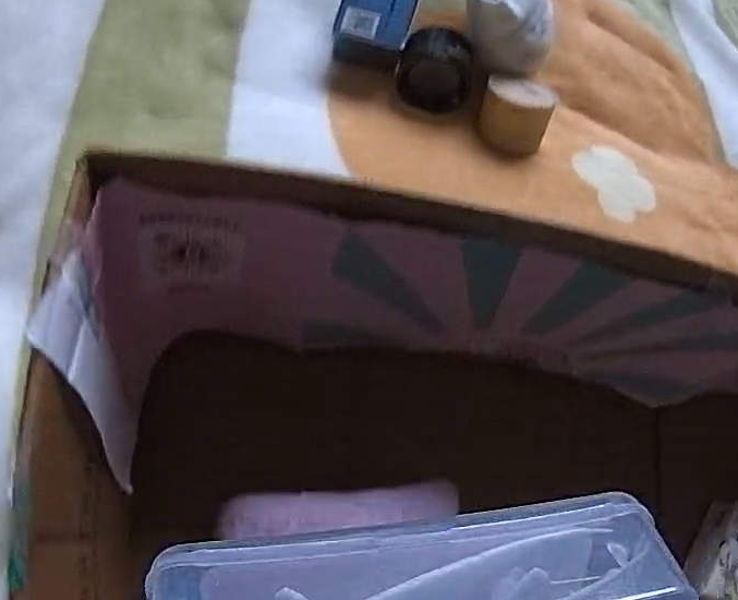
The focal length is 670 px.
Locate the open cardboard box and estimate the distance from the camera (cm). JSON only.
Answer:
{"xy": [73, 524], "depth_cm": 15.2}

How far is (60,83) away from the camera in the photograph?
28.4cm

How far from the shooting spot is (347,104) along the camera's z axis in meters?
0.322

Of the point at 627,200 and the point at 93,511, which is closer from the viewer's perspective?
the point at 93,511

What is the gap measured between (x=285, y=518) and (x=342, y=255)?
0.283ft

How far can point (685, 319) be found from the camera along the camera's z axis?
0.716 ft

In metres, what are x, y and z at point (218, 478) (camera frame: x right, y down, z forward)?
(-0.056, 0.064, 0.239)

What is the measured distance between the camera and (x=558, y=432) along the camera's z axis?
0.269 meters

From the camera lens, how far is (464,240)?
0.184m

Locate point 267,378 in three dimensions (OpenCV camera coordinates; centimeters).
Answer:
(-3.8, 2.9, 25.4)

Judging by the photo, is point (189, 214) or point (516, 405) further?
point (516, 405)

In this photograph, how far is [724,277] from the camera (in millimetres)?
193

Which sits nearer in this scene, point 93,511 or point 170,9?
point 93,511

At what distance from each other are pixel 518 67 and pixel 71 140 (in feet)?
0.720

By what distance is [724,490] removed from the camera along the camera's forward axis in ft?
0.920

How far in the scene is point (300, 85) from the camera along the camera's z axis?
0.319m

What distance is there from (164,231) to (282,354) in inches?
3.50

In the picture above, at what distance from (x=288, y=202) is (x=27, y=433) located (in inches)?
3.35
